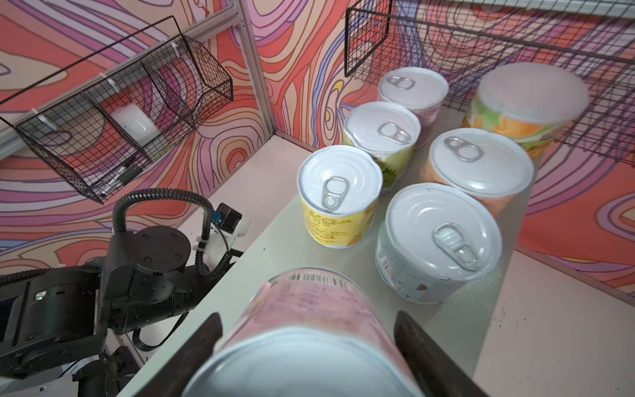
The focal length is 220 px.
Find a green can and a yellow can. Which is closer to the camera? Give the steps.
Green can: pixel (382, 127), depth ≈ 22.8 cm
Yellow can: pixel (340, 179), depth ≈ 19.7 cm
Comparison: 19.7 < 22.8
Closer to the camera: yellow can
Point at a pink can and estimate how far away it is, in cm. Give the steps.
Location: (415, 87)
Edges: (397, 69), (435, 120)
Apparent size = √((435 − 397)² + (120 − 69)²) = 64 px
Real size ≈ 7.9 cm
Distance = focal length × real size ÷ apparent size = 220 × 7.9 ÷ 64 = 27.2 cm
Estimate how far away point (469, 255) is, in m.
0.151
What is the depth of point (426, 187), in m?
0.181
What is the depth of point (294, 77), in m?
0.684
